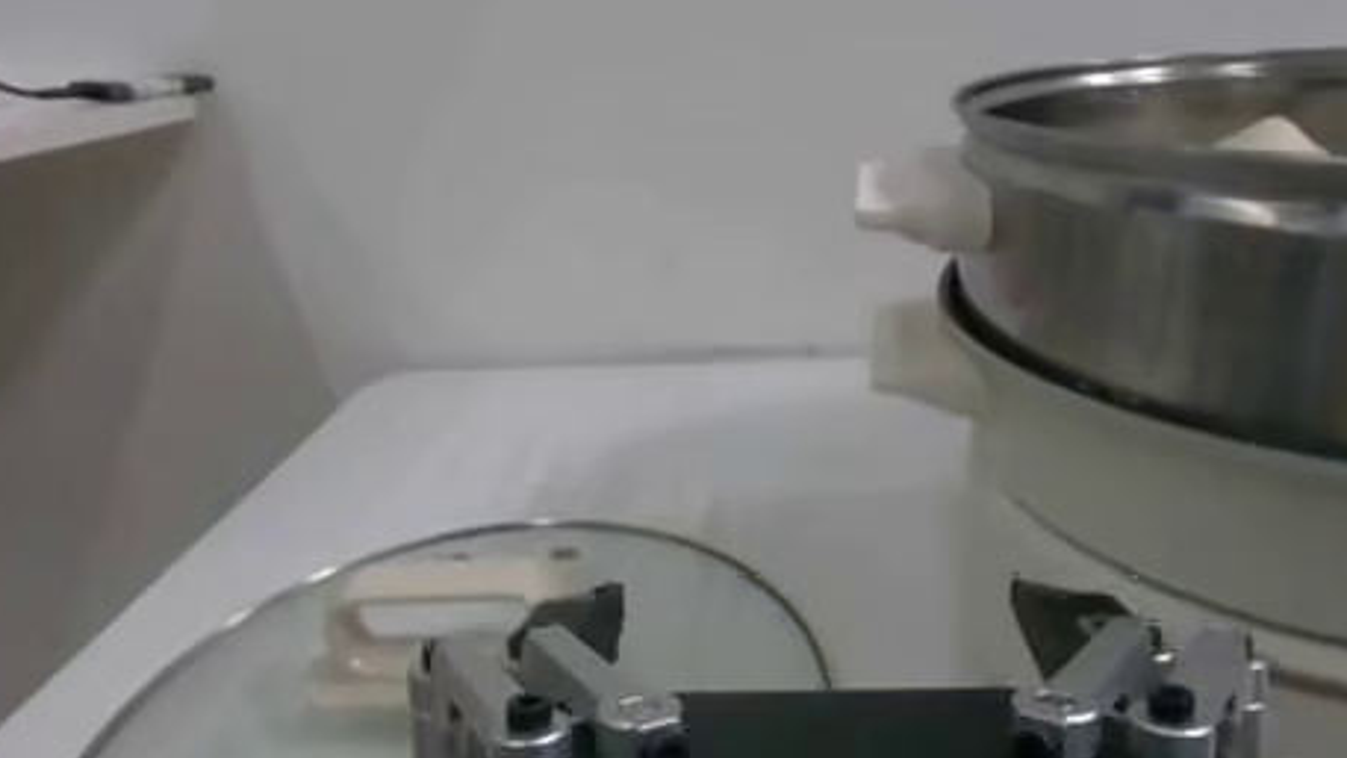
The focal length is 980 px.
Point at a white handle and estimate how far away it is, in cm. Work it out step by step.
Pixel: (921, 199)
Endpoints: (856, 200), (988, 200)
Size in pixels = 988 - 856 = 132 px
Real size ≈ 4.5 cm
Depth = focal length × real size / size in pixels = 980 × 4.5 / 132 = 33.4 cm
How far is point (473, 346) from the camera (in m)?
0.749
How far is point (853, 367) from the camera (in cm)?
70.6
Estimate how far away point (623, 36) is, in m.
0.662
